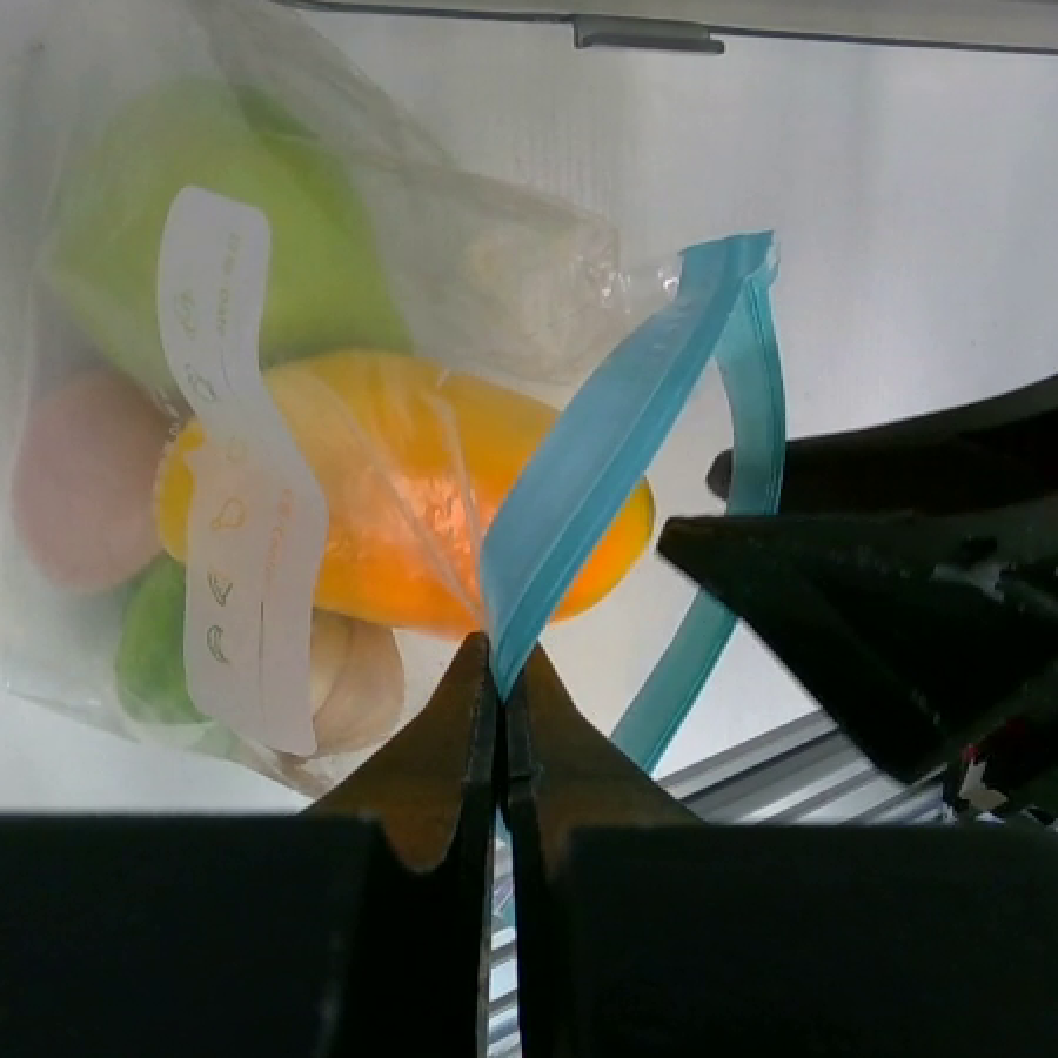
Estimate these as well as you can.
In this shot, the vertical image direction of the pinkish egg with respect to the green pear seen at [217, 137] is down.
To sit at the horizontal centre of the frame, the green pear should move right.
